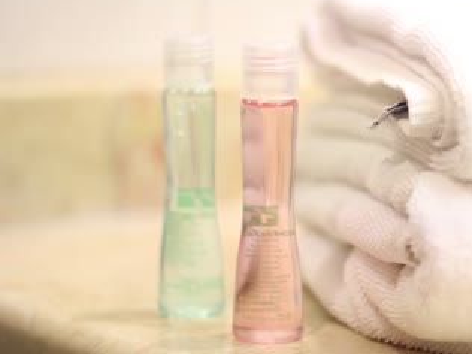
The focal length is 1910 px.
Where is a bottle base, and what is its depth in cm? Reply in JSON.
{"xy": [268, 335], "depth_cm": 69.6}
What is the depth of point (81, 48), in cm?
89.5
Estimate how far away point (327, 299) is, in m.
0.737
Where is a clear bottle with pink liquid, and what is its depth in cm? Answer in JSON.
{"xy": [269, 202], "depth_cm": 69.2}
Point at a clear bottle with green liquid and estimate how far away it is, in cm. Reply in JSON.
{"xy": [188, 185], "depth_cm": 73.9}
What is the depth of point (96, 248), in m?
0.872
